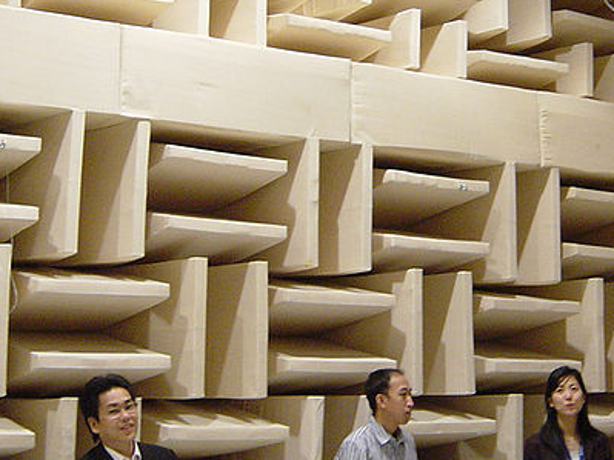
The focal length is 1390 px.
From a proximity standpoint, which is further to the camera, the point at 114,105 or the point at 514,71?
the point at 514,71

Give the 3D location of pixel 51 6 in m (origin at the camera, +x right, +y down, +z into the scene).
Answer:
(-0.88, -0.77, 4.83)

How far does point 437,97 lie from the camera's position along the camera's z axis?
18.2 feet

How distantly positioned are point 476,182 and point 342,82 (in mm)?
771

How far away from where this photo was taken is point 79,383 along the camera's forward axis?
15.5 feet

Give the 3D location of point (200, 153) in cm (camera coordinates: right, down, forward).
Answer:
(-37, -27, 487)

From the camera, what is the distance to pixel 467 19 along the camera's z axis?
5.93 meters

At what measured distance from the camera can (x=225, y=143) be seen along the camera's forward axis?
16.9 ft

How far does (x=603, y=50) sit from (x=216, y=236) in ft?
8.41

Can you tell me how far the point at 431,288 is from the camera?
220 inches

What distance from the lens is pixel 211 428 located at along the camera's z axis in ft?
15.9

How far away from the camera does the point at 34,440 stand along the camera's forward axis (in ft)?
14.8

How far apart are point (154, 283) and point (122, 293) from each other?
119mm

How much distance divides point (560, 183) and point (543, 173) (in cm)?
35

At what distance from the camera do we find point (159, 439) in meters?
4.75

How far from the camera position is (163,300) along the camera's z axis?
481 cm

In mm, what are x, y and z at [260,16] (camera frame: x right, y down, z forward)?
(-171, -788, 5115)

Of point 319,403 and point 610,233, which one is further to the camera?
point 610,233

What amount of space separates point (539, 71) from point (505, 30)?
0.83 ft

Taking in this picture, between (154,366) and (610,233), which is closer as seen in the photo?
(154,366)

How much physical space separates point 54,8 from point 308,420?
5.56ft
